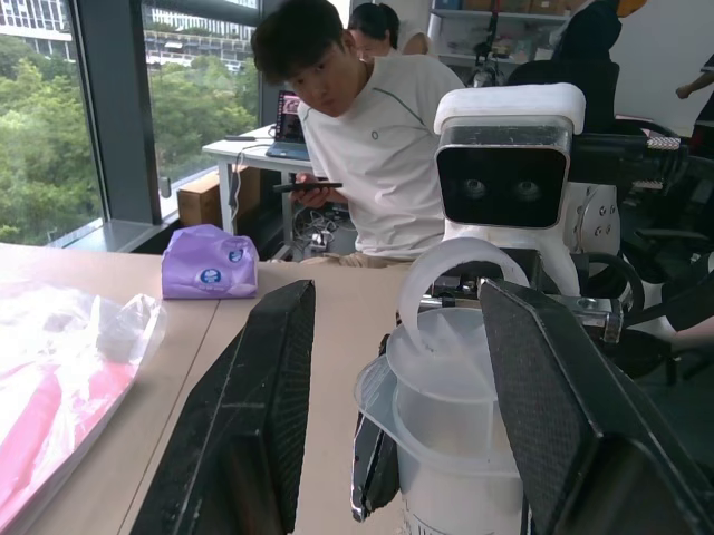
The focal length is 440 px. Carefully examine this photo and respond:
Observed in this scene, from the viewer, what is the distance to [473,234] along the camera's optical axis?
6.54 inches

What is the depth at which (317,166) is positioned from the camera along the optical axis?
992mm

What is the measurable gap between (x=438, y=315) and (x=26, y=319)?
45.9cm

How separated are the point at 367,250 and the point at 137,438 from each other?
2.327 feet

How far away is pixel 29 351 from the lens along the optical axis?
1.330ft

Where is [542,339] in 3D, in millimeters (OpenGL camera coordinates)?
(28, -10, -70)

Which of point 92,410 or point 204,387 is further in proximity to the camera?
point 92,410

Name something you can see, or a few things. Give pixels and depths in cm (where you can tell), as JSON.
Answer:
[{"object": "plunger ring", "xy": [460, 279]}, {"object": "person", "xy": [364, 133], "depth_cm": 93.0}]

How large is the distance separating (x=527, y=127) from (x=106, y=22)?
1.240 m

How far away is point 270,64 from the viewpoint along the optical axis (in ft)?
2.756

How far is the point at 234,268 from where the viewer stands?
567 mm

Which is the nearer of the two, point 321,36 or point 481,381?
point 481,381

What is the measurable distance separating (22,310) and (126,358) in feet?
0.432

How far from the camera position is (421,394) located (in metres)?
0.099

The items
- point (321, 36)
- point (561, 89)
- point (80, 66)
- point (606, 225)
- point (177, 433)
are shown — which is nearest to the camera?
point (177, 433)

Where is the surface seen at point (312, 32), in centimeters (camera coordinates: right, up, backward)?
(-8.9, 44.9, -83.8)

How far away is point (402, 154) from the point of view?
36.63 inches

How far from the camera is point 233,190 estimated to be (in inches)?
50.53
